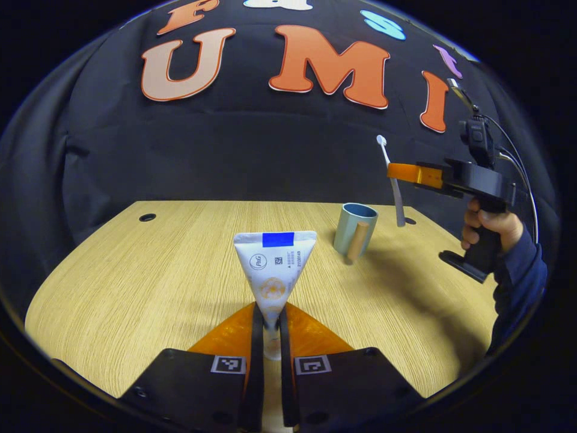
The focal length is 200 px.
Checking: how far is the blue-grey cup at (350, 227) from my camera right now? 422 mm
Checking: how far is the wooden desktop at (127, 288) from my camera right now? 248 mm
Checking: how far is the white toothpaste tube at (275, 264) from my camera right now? 105 mm
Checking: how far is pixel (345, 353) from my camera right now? 66 mm
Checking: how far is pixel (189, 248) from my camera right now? 410 mm
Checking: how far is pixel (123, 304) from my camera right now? 213 mm
